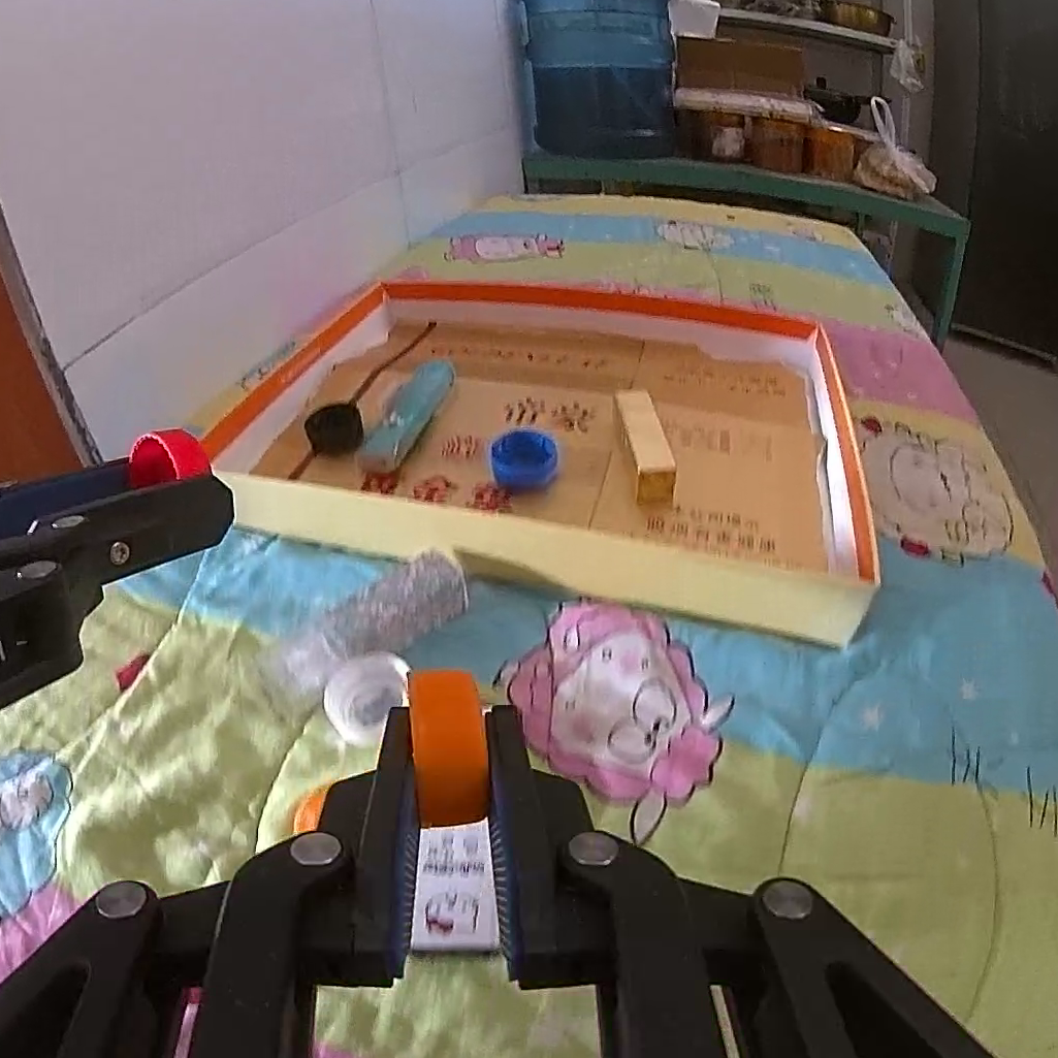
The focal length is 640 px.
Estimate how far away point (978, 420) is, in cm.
30.0
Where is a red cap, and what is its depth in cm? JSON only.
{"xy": [167, 457], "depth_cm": 15.5}
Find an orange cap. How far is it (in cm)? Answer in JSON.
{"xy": [449, 744], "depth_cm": 9.8}
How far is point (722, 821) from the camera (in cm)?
16.6
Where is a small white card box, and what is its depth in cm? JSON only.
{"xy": [456, 889], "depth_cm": 15.4}
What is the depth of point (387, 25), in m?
0.48
